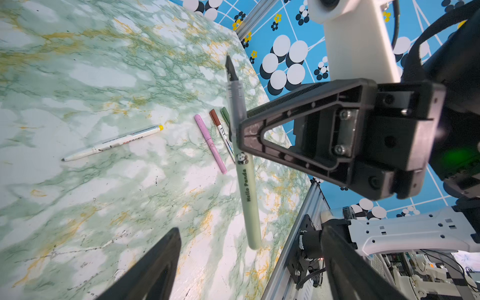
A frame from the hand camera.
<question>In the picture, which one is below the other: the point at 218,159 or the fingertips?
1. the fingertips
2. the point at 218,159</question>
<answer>1</answer>
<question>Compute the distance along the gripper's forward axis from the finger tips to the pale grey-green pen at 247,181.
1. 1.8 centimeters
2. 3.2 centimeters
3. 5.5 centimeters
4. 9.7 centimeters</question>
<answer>1</answer>
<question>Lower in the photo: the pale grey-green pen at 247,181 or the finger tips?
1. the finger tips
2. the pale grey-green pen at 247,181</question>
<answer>1</answer>
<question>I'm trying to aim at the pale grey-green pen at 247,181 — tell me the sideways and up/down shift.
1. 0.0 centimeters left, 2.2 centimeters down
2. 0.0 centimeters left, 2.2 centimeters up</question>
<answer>2</answer>
